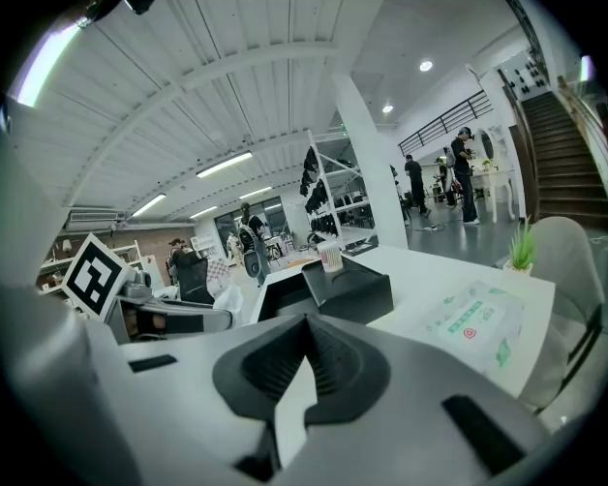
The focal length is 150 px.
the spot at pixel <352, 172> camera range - 175 cm
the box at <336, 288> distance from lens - 28 cm
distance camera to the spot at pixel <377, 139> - 131 cm
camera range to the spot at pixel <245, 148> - 276 cm
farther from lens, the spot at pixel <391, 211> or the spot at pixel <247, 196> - the spot at pixel <247, 196>
